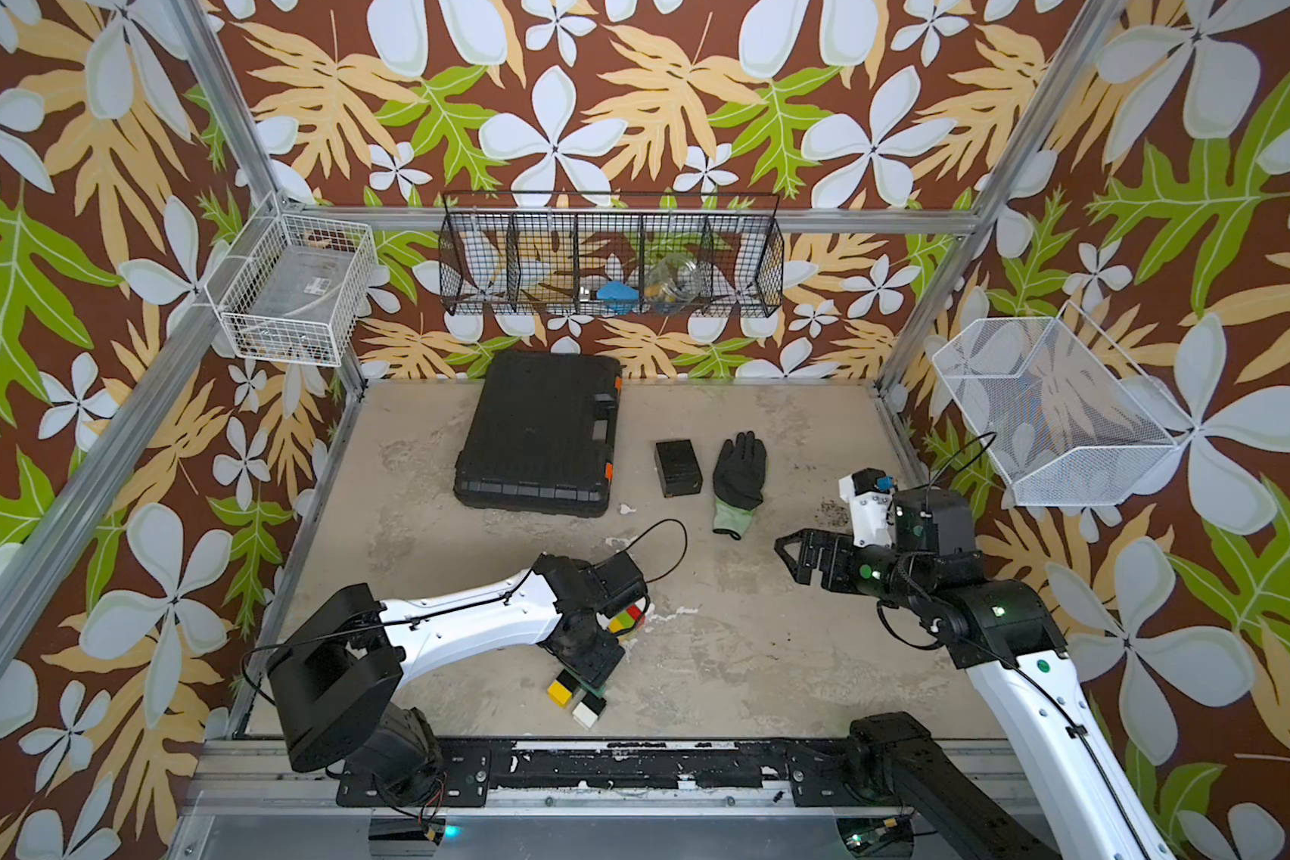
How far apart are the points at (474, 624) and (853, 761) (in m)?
0.51
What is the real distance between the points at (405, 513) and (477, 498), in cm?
15.4
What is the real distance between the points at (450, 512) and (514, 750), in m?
0.42
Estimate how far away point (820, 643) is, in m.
0.88
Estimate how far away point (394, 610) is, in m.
0.48
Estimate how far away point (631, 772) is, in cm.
76.3
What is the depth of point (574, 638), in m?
0.61
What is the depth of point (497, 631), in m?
0.52
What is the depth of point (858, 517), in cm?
64.6
